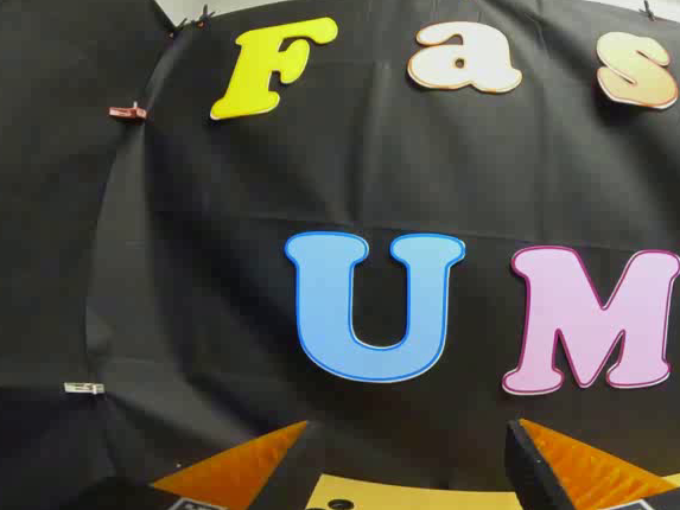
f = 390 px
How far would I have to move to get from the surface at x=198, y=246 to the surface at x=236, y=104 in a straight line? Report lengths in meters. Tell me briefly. About 0.369 meters apart.
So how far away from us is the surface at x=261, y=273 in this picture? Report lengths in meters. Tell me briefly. Looks like 0.742 meters.
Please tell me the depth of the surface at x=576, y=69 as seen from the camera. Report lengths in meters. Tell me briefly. Somewhere near 0.619 meters.
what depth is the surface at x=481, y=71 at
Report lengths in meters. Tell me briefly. The camera is 0.670 meters from the surface at x=481, y=71.
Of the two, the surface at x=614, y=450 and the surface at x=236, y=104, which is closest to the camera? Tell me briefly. Closer: the surface at x=614, y=450
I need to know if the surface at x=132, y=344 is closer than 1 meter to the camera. yes
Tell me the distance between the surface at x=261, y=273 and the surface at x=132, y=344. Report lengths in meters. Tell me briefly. About 0.349 meters, straight-line.
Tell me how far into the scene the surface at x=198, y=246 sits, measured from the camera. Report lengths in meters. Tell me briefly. Roughly 0.780 meters from the viewpoint.
